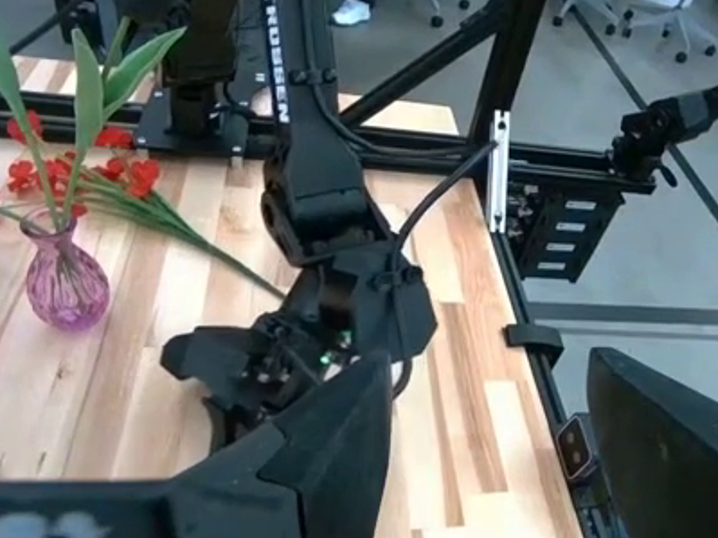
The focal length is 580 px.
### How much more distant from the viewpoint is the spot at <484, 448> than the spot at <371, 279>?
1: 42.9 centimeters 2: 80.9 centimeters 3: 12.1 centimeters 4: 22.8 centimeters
3

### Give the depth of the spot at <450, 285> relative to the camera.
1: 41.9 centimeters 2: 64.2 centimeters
2

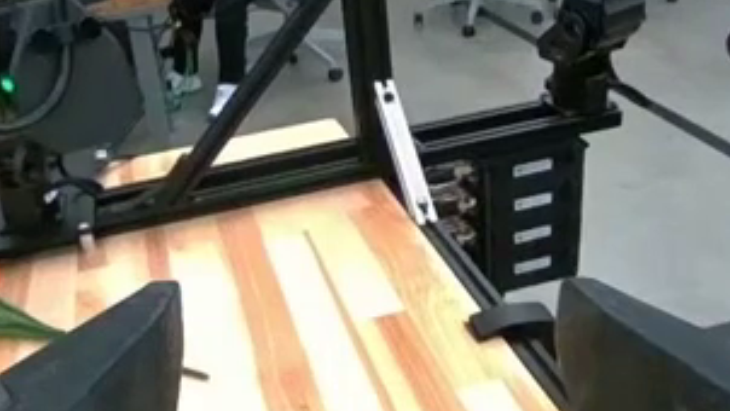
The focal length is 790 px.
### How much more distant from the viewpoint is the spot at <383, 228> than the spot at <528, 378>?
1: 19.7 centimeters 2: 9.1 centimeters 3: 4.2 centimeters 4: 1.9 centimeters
1

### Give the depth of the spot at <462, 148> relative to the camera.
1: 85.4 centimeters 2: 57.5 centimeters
1

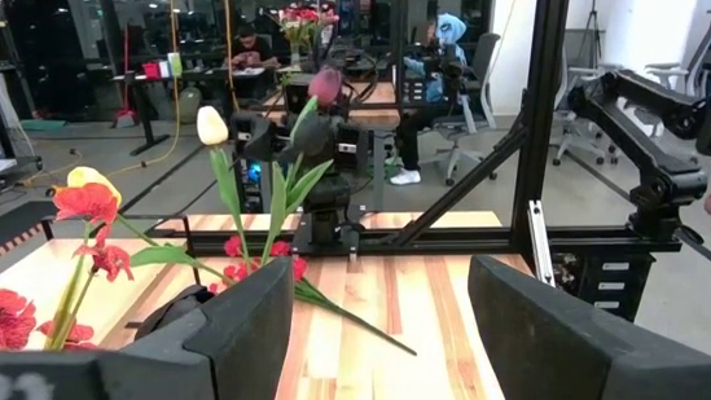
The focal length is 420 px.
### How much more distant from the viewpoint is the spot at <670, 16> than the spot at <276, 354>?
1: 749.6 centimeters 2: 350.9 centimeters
2

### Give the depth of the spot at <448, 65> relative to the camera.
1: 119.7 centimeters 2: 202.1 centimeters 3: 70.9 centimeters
2

